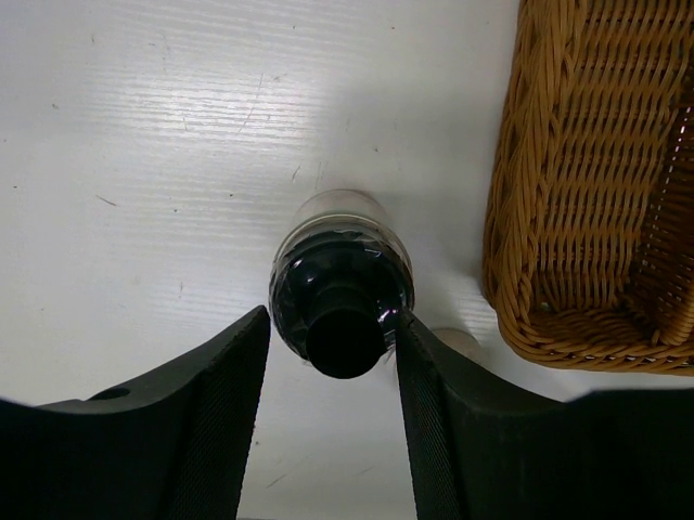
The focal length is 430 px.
Straight-line distance, the surface at (x=477, y=180) to the surface at (x=333, y=440): 20.8 cm.
Between the surface at (x=477, y=180) and the surface at (x=377, y=494), the more distant from the lens is the surface at (x=377, y=494).
Along the camera's viewing axis, the surface at (x=288, y=111) is 24.3 cm out.
From the viewpoint of this photo, the surface at (x=194, y=63) is 23.4 cm away.
From the lens, the surface at (x=367, y=119) is about 24.5 cm away.
The surface at (x=333, y=440) is at a depth of 31.2 cm.
